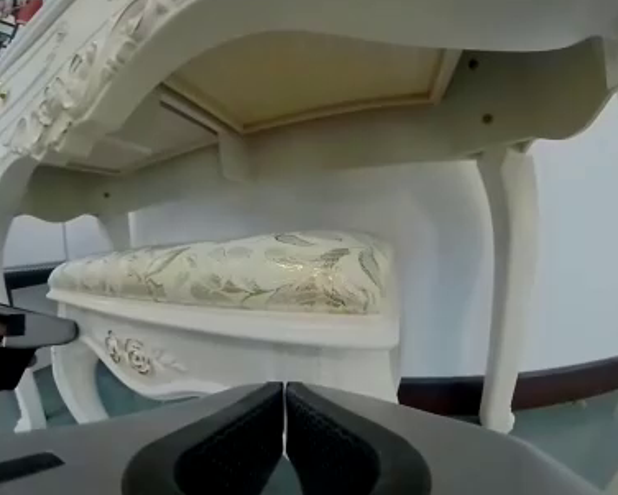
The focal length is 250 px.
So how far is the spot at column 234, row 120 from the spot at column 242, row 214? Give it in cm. 22.6 centimeters.
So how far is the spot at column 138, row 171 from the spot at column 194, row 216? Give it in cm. 17.5 centimeters.
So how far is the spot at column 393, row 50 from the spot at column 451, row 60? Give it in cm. 7.2 centimeters.
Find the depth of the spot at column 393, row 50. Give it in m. 0.228 meters.
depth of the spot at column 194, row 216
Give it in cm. 57.8 centimeters.
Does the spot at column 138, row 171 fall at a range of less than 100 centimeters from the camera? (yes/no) Yes.
